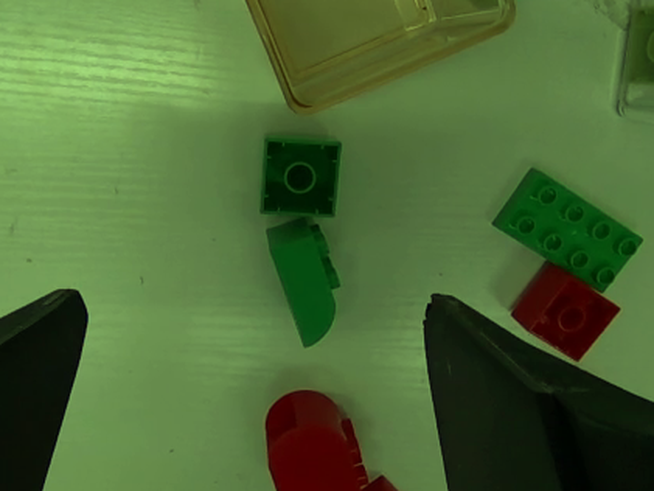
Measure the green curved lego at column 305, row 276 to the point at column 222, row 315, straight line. 55 mm
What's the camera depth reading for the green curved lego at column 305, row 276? 253 mm
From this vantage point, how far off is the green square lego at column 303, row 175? 251 mm
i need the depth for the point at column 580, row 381 93 mm
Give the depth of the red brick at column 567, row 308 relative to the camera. 287 mm
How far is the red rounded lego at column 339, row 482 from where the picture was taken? 283 mm
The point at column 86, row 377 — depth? 285 mm
